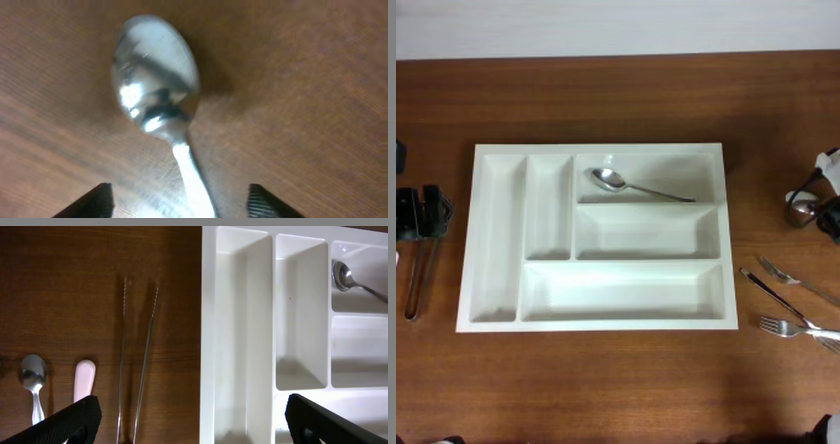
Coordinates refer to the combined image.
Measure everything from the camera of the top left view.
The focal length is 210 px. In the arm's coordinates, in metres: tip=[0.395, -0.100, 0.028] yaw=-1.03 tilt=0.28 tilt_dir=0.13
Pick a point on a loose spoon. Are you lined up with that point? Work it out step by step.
Loose spoon: at (157, 77)
Where the gripper would land: (171, 162)
Gap right in the picture ≈ -0.009 m
Gap up in the picture ≈ 0.052 m
Picture right, in the arm's axes = (cos(yaw), sin(yaw)) = (cos(-1.03), sin(-1.03)) = (0.515, -0.857)
Picture up, in the arm's axes = (-sin(yaw), cos(yaw)) = (0.857, 0.515)
Move = gap right × picture right + gap up × picture up = -0.009 × (0.515, -0.857) + 0.052 × (0.857, 0.515) = (0.040, 0.034) m
Target = tip + move = (0.395, -0.100) + (0.040, 0.034) = (0.435, -0.066) m
Distance to move = √(0.040² + 0.034²) = 0.052 m
Lined up (within 0.02 m)? 0.052 ≥ 0.02, so no
